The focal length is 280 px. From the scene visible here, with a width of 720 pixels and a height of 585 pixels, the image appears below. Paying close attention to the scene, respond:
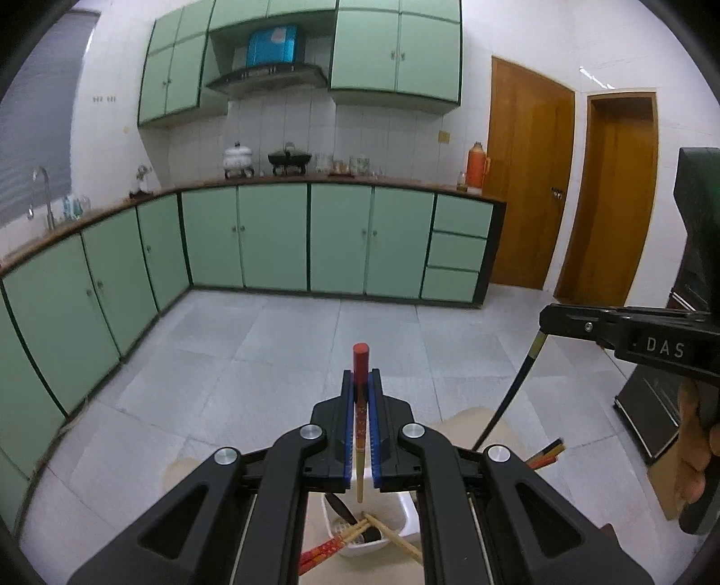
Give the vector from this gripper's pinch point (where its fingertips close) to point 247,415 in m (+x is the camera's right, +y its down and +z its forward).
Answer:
(-0.448, 0.403, 0.852)

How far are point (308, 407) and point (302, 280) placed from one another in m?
0.950

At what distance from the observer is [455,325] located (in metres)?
1.674

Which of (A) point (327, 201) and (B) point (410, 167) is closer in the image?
(A) point (327, 201)

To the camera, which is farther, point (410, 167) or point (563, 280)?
point (563, 280)

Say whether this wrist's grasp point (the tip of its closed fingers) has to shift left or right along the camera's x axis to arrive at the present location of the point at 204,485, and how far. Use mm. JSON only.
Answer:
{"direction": "left", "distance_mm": 43}

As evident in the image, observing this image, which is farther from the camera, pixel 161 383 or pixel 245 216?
pixel 245 216

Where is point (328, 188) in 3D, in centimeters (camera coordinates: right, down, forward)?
(-17.7, -67.8, 148.7)

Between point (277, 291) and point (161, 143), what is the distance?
5.840ft

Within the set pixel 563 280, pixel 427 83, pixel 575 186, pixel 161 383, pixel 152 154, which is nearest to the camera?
pixel 161 383

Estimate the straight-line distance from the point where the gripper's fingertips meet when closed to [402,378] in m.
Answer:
1.170

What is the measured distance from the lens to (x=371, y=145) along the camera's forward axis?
1.807 metres

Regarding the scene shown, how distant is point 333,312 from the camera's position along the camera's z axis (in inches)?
67.31

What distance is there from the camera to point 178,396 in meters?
0.991

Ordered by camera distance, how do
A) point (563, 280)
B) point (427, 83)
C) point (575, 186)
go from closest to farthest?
point (427, 83), point (575, 186), point (563, 280)

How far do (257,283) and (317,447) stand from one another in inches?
73.93

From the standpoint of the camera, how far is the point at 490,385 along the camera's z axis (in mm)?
1209

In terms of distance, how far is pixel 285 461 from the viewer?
0.067 meters

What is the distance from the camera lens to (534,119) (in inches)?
60.69

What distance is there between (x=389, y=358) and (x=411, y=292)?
593 mm

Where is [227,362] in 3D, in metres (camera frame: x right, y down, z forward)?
(-0.652, 0.275, 1.236)

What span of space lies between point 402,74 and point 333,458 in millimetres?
1818

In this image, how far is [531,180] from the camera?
182.3cm

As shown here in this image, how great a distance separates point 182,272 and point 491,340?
2136mm

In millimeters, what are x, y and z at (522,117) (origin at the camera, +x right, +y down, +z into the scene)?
(1324, -1535, 1557)

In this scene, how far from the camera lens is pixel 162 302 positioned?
1.471 metres

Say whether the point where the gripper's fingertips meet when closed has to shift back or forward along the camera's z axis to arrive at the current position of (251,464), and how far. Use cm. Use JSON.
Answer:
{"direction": "back", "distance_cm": 5.8}
